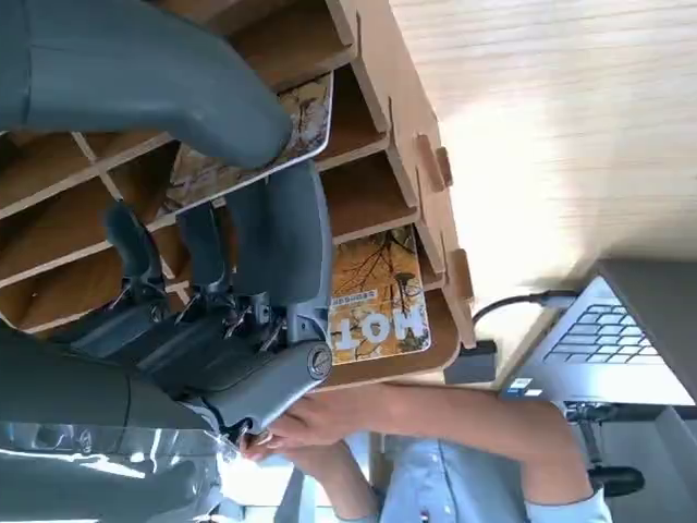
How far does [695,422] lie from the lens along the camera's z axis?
2.17 m

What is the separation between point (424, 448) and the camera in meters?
0.70

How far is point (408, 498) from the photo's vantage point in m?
0.67

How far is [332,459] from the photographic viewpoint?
637 mm

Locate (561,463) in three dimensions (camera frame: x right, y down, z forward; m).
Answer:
(0.228, 0.218, 0.514)

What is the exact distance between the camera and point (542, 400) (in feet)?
1.76

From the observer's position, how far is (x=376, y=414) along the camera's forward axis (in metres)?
0.48

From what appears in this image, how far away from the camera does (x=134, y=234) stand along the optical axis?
0.17 metres

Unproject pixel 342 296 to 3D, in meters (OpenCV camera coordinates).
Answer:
(-0.003, 0.016, 0.209)

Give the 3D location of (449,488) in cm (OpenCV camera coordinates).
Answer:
(13.9, 31.5, 65.5)

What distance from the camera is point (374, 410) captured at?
1.581 feet

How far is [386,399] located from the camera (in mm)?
489
